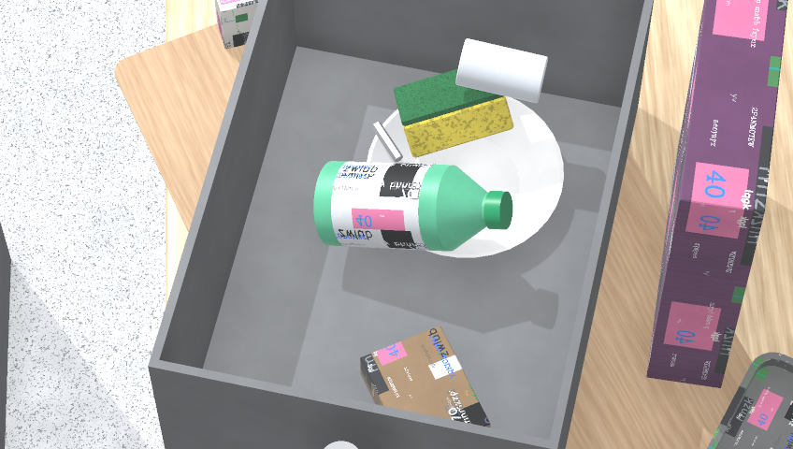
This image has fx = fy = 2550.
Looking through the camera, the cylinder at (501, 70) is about 2.01 metres away.
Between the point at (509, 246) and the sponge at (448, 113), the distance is 0.12 metres.
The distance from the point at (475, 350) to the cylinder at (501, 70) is 0.22 metres.
